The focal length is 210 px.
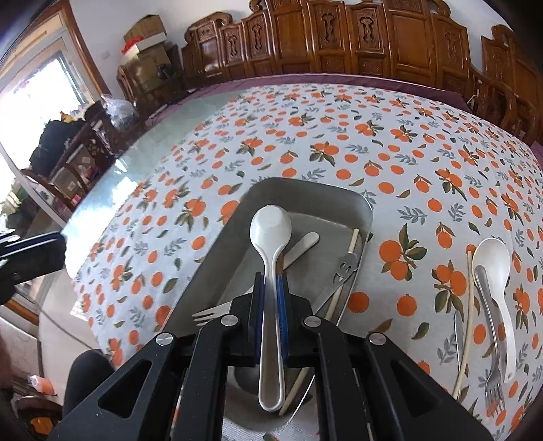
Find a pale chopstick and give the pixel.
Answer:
(470,305)

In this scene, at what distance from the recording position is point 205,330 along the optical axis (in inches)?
2.82

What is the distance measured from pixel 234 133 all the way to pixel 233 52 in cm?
129.8

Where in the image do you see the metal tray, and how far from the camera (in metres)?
(305, 185), 0.202 metres

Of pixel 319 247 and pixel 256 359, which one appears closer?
pixel 256 359

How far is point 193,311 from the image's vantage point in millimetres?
171

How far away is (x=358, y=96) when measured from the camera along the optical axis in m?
0.418

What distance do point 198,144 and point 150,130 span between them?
0.462 m

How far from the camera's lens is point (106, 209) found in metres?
0.409

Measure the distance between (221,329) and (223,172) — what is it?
302mm

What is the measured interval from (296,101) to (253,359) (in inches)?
21.33

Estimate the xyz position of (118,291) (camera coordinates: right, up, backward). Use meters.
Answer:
(-0.233, -0.096, -0.248)

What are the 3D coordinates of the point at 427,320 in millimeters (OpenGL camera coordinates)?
(146, -85, -140)

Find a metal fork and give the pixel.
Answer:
(492, 390)

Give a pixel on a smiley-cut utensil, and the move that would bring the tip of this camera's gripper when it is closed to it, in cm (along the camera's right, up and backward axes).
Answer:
[346, 268], offset (7.2, -0.2, -6.0)

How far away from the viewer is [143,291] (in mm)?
237

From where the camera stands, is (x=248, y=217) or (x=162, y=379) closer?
(x=162, y=379)

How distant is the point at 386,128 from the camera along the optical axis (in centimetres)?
31.4

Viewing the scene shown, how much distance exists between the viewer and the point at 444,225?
7.30 inches

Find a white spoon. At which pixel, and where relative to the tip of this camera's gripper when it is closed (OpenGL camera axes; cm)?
(272, 224), offset (0.0, 4.0, -2.5)

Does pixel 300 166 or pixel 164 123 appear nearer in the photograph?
pixel 300 166

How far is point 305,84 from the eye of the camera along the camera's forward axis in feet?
1.760
